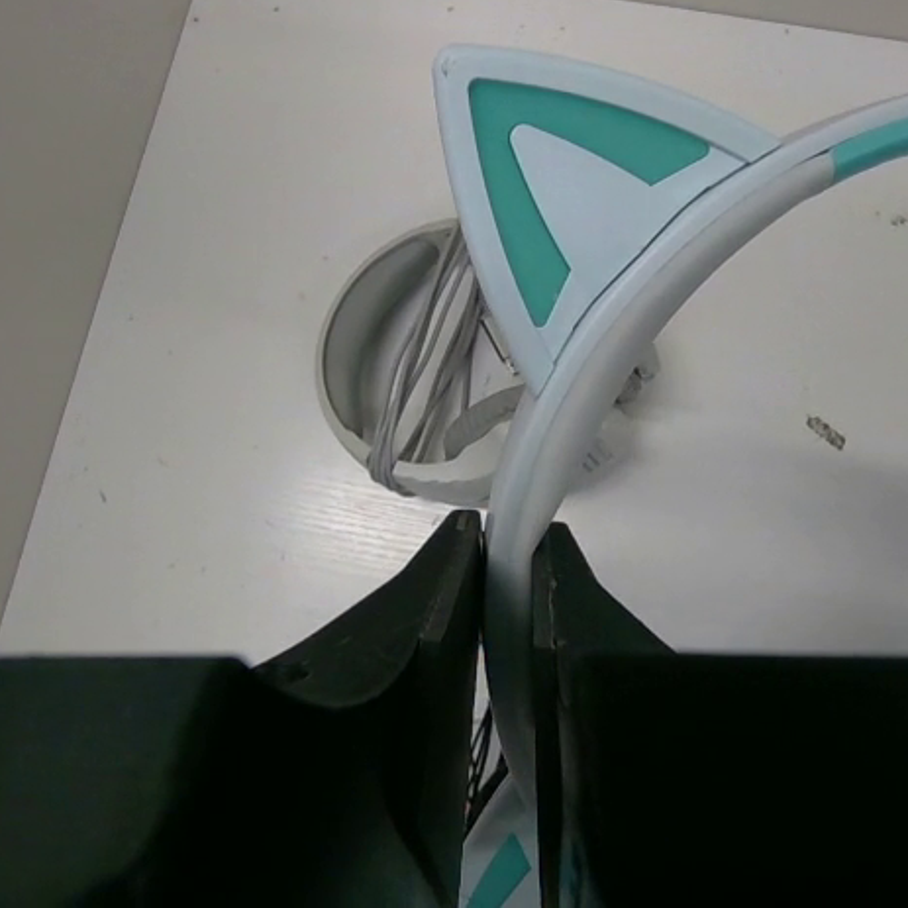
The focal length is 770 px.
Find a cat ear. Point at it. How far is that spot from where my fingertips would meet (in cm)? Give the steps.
Where the fingertips would meet: pixel (507, 530), depth: about 14.9 cm
Cat ear: pixel (575, 157), depth: about 11.9 cm
Forward = object depth - fingertip depth = 11.9 - 14.9 = -3.0 cm
Right of the fingertips: about 1.2 cm
Down from the fingertips: about -6.1 cm
Total distance = sqrt(forward^2 + right^2 + down^2) = sqrt((-3.0)^2 + 1.2^2 + (-6.1)^2) = 6.9 cm
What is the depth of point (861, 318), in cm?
54.2
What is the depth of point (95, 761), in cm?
3.1
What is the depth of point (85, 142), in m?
0.53
